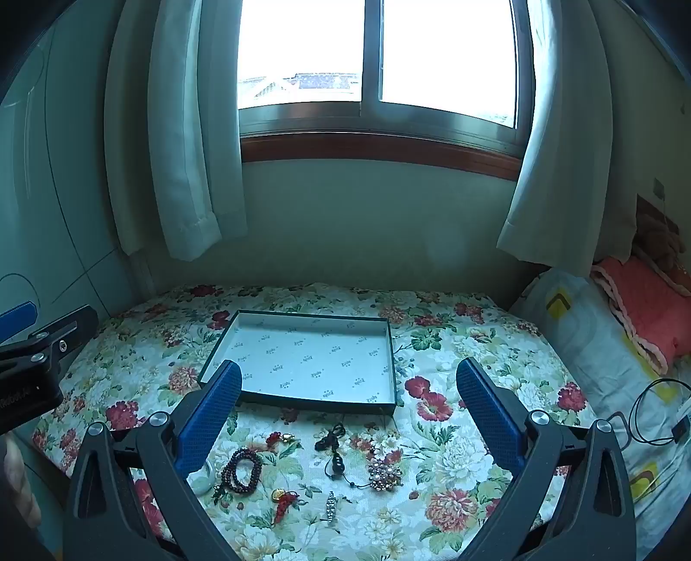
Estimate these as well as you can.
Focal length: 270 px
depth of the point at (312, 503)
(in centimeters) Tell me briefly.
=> It's about 25.3cm away.
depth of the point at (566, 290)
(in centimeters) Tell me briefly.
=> It's about 55.0cm away.
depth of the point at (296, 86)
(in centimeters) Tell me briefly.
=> It's about 62.3cm away.
